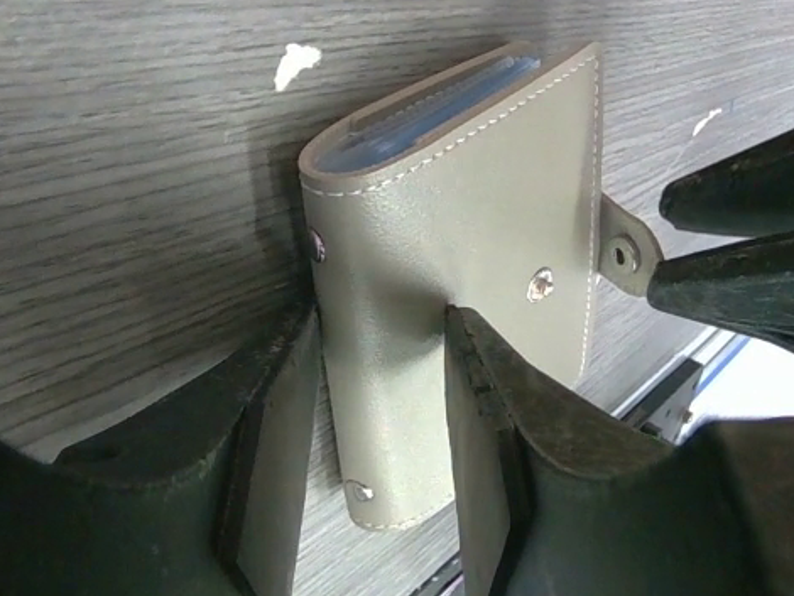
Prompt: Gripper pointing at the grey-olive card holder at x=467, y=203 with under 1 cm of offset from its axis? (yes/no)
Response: No

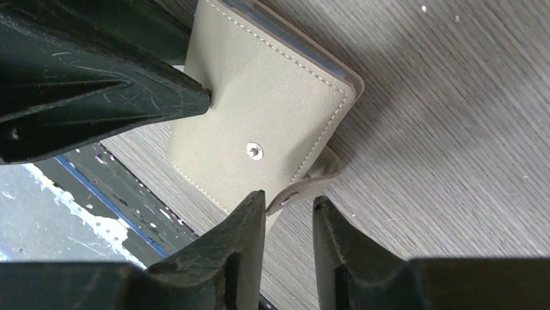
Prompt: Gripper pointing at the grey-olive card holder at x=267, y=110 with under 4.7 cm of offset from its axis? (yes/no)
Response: Yes

